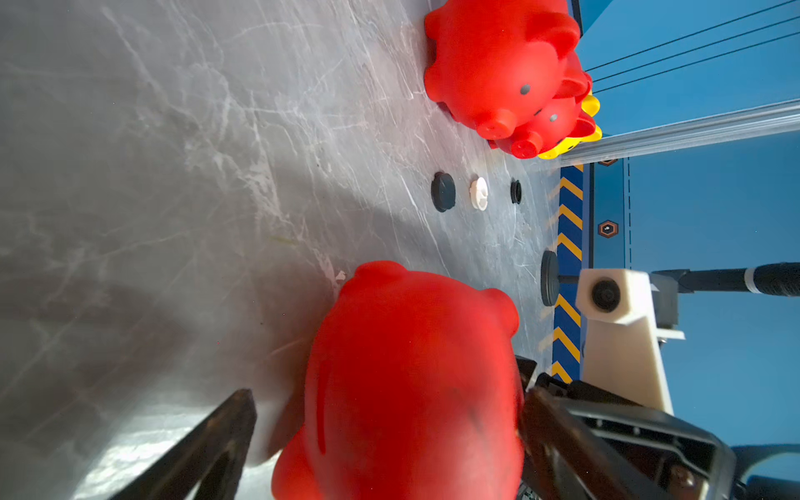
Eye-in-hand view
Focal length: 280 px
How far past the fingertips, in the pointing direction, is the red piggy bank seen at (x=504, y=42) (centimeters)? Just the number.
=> 17.0
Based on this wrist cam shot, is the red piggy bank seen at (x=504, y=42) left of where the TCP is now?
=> no
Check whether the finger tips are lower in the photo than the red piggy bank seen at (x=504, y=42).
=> yes
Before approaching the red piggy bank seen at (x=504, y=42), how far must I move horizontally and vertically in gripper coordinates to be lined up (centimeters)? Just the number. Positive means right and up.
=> 7.8, 11.8
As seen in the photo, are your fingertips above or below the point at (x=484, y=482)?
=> above
